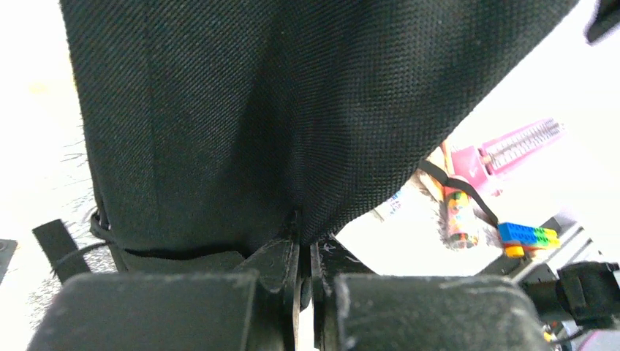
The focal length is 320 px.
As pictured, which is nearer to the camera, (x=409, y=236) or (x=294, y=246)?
(x=294, y=246)

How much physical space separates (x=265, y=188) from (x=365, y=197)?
5.4 centimetres

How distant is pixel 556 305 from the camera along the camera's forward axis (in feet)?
1.53

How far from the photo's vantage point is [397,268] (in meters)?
0.47

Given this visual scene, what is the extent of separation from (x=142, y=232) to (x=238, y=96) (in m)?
0.07

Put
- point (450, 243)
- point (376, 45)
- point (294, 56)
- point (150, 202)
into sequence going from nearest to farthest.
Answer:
point (376, 45)
point (294, 56)
point (150, 202)
point (450, 243)

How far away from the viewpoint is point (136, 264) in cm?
14.0

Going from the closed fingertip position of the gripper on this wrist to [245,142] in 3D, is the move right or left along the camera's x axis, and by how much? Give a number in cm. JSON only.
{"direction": "left", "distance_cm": 2.2}

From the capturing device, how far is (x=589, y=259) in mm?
664

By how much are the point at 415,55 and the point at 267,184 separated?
8.1 cm

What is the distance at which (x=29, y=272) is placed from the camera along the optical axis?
0.976ft

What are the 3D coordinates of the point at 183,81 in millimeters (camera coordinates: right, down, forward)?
(-37, -28, 89)

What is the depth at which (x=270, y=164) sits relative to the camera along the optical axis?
124mm

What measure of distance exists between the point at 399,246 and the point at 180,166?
0.43 m

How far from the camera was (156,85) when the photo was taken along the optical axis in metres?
0.09

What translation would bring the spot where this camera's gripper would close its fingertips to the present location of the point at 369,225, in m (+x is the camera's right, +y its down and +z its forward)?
(0.091, 0.052, 0.331)

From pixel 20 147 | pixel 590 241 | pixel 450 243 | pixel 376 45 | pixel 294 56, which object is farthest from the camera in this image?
pixel 590 241

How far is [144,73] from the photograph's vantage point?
8.4 centimetres

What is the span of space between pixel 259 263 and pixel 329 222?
28mm

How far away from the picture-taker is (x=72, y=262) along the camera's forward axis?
313 mm

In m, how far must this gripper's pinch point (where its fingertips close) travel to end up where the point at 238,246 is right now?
0.04

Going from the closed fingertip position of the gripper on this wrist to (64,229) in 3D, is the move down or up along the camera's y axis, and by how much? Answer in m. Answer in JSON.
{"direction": "down", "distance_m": 0.034}

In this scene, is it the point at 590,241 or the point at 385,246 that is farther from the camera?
the point at 590,241

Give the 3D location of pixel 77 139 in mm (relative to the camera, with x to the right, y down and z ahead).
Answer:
(-277, -47, 369)

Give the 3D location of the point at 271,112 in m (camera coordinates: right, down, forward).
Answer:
(-0.014, -0.023, 0.109)

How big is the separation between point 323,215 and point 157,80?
0.06 m

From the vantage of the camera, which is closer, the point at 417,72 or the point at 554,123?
the point at 417,72
